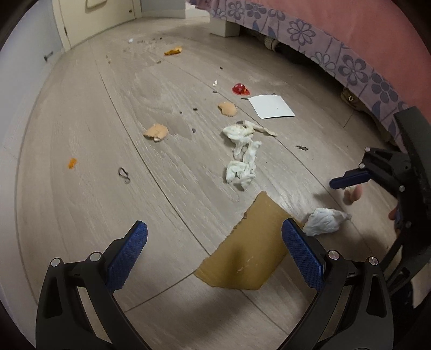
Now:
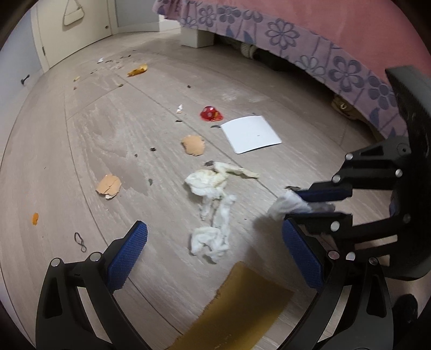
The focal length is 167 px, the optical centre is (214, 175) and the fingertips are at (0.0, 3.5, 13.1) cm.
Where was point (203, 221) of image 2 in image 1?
[235, 159]
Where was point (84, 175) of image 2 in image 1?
[131, 125]
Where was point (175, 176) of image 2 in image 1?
[214, 128]
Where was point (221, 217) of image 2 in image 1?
[249, 155]
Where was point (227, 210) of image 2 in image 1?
[254, 151]
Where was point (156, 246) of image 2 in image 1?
[197, 176]
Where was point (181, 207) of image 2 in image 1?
[218, 149]
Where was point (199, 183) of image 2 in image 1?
[233, 132]
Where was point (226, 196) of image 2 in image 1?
[253, 142]
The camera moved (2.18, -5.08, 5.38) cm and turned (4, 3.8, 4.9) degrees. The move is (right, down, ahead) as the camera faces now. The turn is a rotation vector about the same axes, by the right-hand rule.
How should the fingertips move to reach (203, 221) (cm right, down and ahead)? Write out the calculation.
In image 1: (235, 159)
Lens distortion: small
Corrected for the turn = (235, 159) rotated by (-4, -3.8, -4.9) degrees = (223, 170)
Disparity in y = 170 − 221 = -51 px
Pixels from centre = 170 − 175 = -5 px
Depth = (focal length × move down − pixels from centre × move ahead) ÷ disparity = (167 × (-5.08) − (-5) × 5.38) ÷ (-51) = (-848.36 − (-26.9)) ÷ (-51) = -821.46 ÷ (-51) = 16.1 cm
Right of the camera ≈ -1.1 cm
Down from the camera ≈ 4.6 cm
Offset = (right, down, depth) − fingertips = (-1.1, 4.6, 16.1) − (0.0, 3.5, 13.1) = (-1.1, 1.1, 3.0) cm
If I closed now, would that point be between the fingertips? no
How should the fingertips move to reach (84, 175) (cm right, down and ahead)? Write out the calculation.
In image 1: (131, 125)
Lens distortion: too large to triangulate
Estimated depth ≈ 17.2 cm
Right of the camera ≈ -17.3 cm
Down from the camera ≈ 0.0 cm
Offset = (right, down, depth) − fingertips = (-17.3, 0.0, 17.2) − (0.0, 3.5, 13.1) = (-17.3, -3.5, 4.1) cm
If I closed now, would that point be between the fingertips? no
